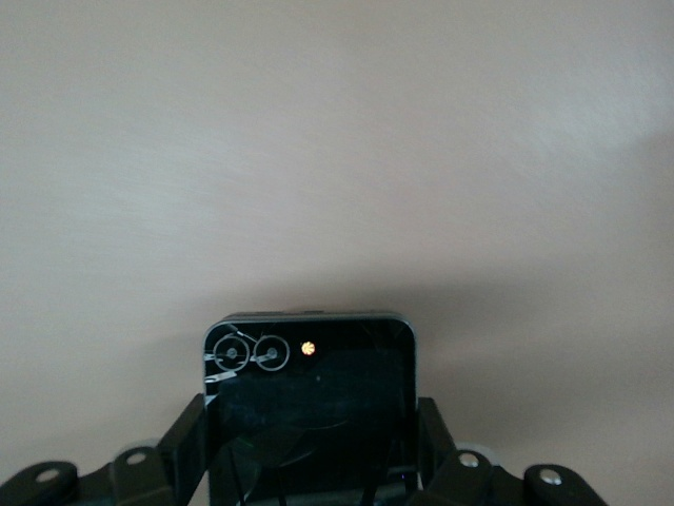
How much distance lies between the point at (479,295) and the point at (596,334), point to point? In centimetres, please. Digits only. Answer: 6.8
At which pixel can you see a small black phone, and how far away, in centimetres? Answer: (309,405), 13.4 centimeters
